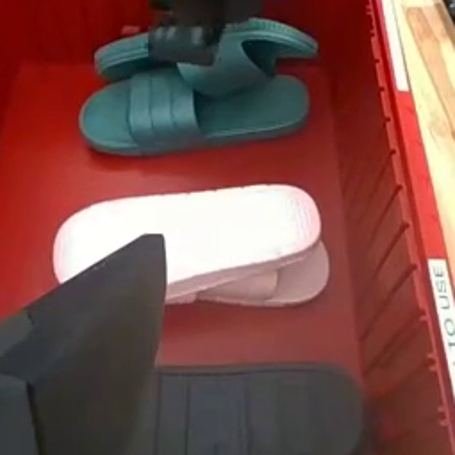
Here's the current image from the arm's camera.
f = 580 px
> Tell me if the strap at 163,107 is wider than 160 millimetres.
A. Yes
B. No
B. No
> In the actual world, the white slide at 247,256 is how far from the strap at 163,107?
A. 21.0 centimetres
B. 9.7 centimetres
A. 21.0 centimetres
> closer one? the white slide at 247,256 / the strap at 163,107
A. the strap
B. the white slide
B. the white slide
